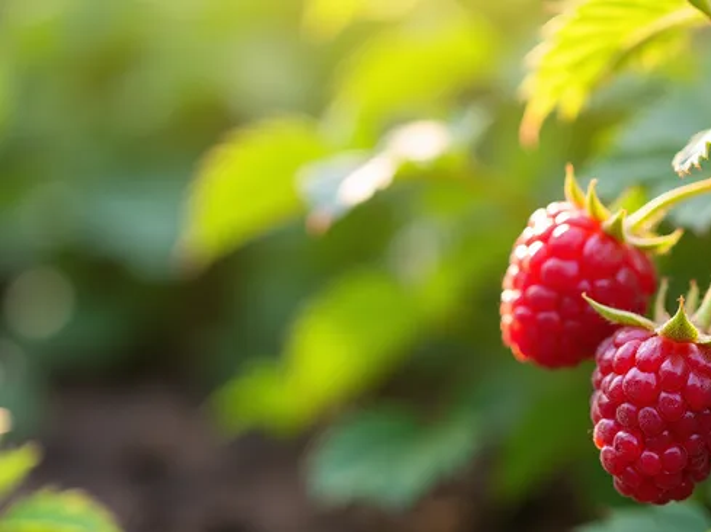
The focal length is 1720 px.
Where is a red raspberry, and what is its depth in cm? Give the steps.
Position in the image: (662, 413)
Opposite edges: (659, 503), (665, 337)
Apparent size = sqrt((665 - 659)^2 + (503 - 337)^2) = 166 px
Physical size ≈ 2.1 cm
Depth = focal length * physical size / apparent size = 1720 * 2.1 / 166 = 21.8 cm
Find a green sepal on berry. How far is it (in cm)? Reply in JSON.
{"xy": [691, 332], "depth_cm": 22.3}
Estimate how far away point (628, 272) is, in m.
0.235
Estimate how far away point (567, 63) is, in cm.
25.8
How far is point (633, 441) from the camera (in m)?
0.223
